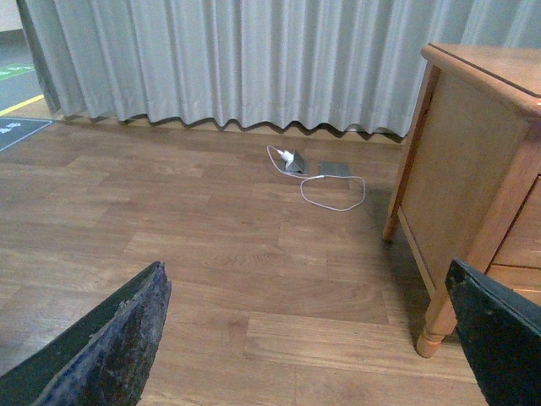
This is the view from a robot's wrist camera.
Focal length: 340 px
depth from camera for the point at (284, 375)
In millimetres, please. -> It's 646 mm away.
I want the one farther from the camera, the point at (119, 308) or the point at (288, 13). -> The point at (288, 13) is further away.
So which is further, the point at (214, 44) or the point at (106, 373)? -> Farther: the point at (214, 44)
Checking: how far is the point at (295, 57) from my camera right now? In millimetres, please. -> It's roughly 1537 mm from the lens.
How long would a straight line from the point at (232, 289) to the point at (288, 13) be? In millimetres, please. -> My estimate is 1201 mm.
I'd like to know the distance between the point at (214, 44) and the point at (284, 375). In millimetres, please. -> About 1397 mm apart.
